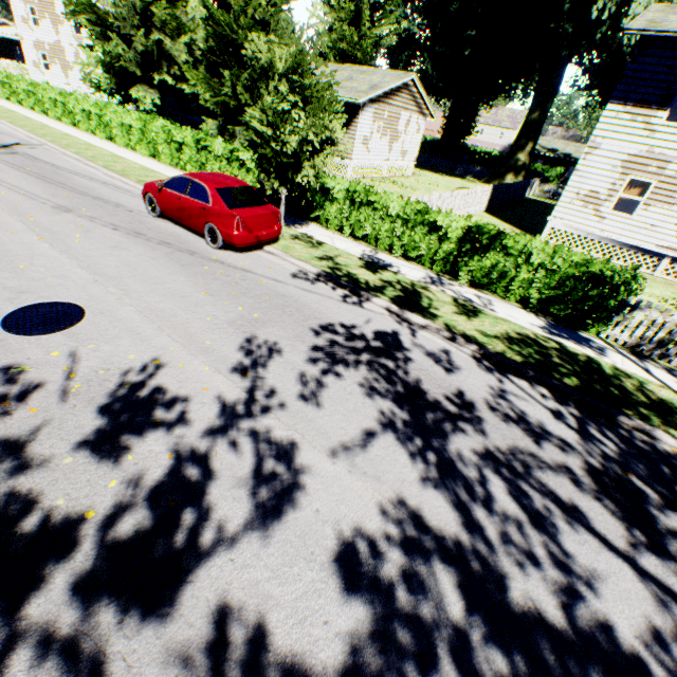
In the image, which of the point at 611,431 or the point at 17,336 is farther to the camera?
the point at 611,431

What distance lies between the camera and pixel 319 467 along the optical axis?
4355 mm

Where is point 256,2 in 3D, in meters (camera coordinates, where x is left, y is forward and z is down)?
(4.60, 18.98, -18.84)

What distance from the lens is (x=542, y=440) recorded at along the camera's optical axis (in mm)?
5469

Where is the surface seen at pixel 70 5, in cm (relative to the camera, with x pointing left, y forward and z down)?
(1751, 2211, -2173)

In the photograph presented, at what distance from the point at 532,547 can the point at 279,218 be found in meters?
9.34

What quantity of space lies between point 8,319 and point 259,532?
222 inches

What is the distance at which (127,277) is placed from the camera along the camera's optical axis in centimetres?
746

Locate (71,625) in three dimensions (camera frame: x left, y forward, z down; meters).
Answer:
(2.17, 2.75, 2.33)

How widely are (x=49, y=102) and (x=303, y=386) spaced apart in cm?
2925

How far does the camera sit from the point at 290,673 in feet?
8.98

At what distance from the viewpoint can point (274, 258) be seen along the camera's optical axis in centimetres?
977

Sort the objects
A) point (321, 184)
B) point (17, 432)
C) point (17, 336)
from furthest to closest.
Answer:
point (321, 184)
point (17, 336)
point (17, 432)

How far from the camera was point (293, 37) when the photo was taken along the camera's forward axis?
826 cm

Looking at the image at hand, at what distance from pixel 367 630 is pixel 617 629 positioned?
2.58 metres

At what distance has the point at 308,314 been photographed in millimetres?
7488

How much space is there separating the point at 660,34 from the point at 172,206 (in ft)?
59.0

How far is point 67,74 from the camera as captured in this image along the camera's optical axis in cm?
3531

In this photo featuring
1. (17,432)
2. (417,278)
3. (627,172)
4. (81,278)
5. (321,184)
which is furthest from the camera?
(627,172)

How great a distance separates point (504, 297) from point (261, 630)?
32.8ft

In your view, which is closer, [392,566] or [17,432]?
[392,566]

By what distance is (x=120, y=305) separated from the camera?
6.55m

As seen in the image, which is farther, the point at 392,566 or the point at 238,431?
the point at 238,431
